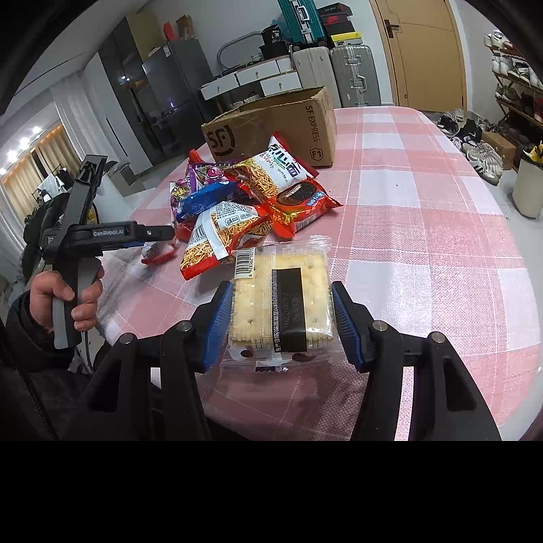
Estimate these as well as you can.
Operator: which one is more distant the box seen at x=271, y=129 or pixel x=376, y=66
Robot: pixel x=376, y=66
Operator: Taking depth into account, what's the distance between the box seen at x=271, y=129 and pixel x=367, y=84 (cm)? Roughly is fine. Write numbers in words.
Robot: one hundred eighty-nine centimetres
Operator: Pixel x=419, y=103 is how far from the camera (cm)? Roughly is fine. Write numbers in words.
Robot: one hundred eighty-five centimetres
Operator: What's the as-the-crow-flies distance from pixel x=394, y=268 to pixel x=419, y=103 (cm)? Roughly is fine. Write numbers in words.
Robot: two hundred ninety-two centimetres
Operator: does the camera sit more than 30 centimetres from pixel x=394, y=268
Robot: no
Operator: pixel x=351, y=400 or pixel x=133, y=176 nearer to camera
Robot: pixel x=351, y=400
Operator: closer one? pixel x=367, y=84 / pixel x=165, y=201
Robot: pixel x=165, y=201
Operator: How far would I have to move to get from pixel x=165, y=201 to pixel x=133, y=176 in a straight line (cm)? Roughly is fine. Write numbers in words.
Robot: one hundred ninety-six centimetres
